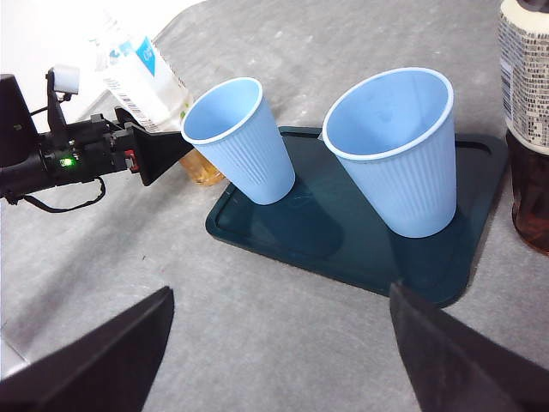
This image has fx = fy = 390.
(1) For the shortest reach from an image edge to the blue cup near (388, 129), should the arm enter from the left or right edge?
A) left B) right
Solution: B
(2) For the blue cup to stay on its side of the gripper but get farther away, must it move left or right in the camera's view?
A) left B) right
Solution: B
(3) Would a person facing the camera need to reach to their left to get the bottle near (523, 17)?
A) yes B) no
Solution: A
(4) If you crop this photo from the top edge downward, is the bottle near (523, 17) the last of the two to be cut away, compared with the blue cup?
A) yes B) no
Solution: B
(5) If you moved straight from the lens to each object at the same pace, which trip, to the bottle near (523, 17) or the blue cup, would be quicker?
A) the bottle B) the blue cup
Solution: A
